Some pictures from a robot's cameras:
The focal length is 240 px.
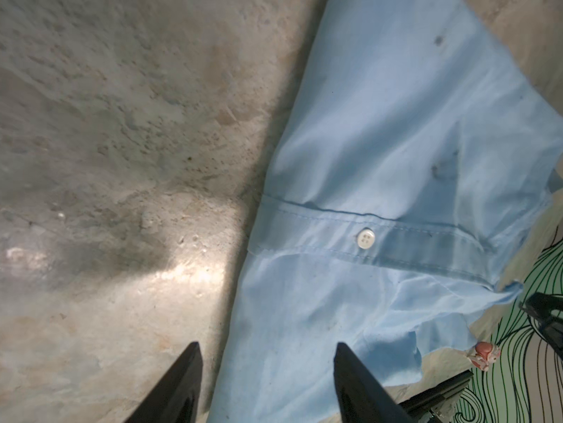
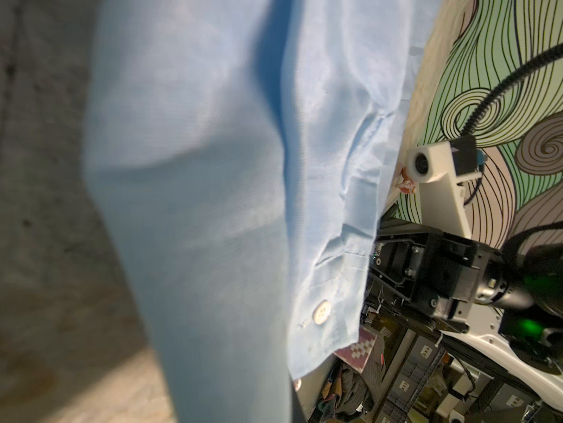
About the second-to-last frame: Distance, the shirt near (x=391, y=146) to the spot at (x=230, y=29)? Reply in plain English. It comes to 0.089 m.
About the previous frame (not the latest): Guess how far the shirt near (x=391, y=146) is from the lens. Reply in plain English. 0.123 m or so.
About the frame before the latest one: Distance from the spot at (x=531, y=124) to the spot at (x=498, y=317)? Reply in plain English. 0.637 m
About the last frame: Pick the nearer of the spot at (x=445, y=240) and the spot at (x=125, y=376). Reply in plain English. That would be the spot at (x=125, y=376).
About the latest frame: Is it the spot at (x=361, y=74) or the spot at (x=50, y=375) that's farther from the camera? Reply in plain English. Farther: the spot at (x=361, y=74)
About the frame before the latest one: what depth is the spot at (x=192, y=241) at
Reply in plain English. It's about 0.114 m away.
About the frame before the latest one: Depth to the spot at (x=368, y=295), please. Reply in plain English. 0.157 m or so.
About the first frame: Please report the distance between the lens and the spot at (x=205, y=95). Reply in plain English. Around 0.097 m.
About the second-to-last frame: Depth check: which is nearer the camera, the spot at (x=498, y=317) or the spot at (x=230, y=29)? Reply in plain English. It looks like the spot at (x=230, y=29) is nearer.
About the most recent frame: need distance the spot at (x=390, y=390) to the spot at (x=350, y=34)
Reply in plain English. Close to 0.120 m.
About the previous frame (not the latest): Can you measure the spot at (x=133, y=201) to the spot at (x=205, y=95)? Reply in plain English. About 0.050 m apart.
